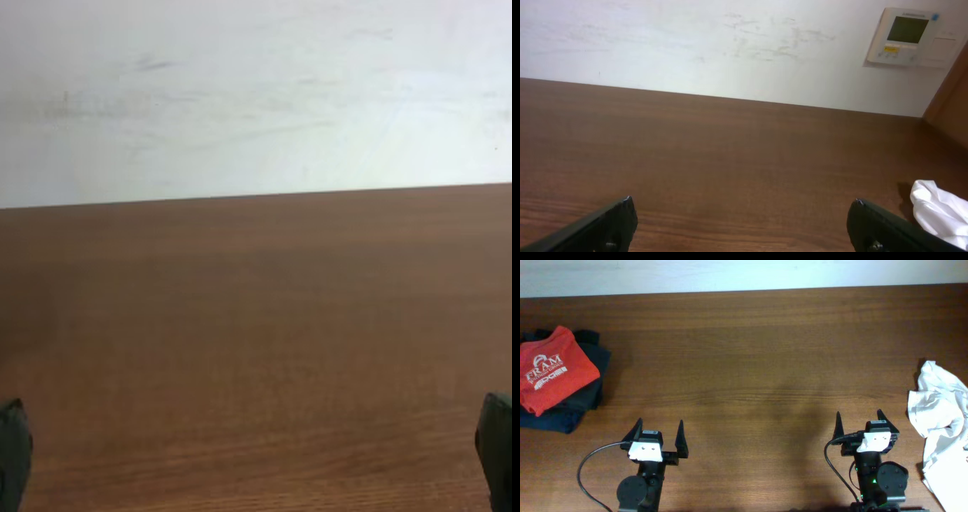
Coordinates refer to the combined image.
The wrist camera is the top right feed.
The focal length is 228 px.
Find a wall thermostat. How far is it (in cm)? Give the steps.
Position in the image: (910, 36)
Edge pixels: (876, 34), (932, 40)
Apparent size = √((932 − 876)² + (40 − 34)²) = 56 px
True size ≈ 14.0 cm
Depth = focal length × true size / apparent size = 228 × 14.0 / 56 = 57.0 cm
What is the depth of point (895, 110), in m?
0.65
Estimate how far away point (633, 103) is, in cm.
53.8
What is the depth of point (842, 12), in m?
0.52
